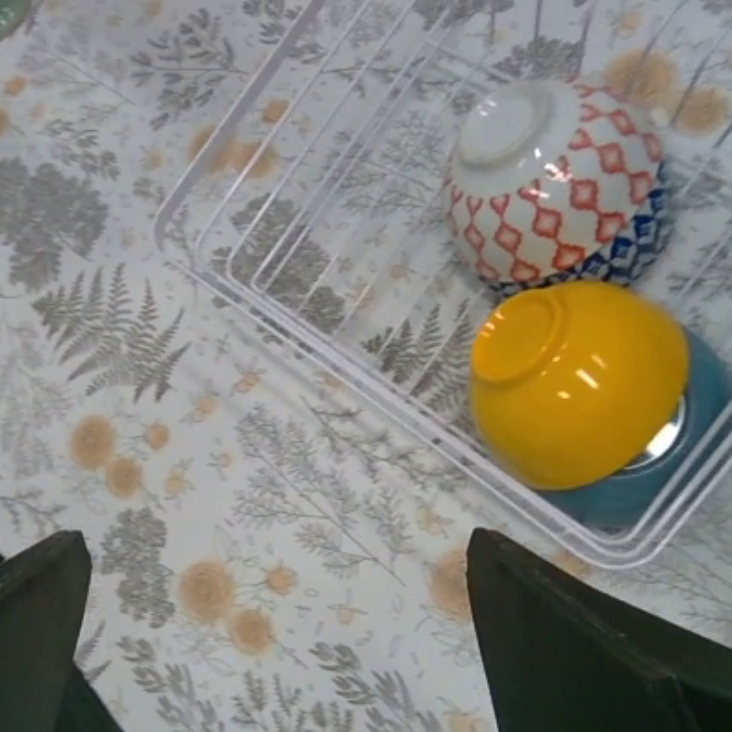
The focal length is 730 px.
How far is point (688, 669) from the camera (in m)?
0.078
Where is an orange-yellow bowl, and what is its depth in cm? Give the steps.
Location: (577, 378)
Edge pixels: (471, 386), (684, 386)
Size in pixels = 684 - 471 = 213 px
Physical size ≈ 9.6 cm
Distance from the camera = focal length * physical size / size in pixels = 730 * 9.6 / 213 = 32.9 cm
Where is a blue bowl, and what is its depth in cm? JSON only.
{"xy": [614, 501], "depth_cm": 35.3}
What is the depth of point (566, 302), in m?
0.342
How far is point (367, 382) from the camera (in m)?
0.460
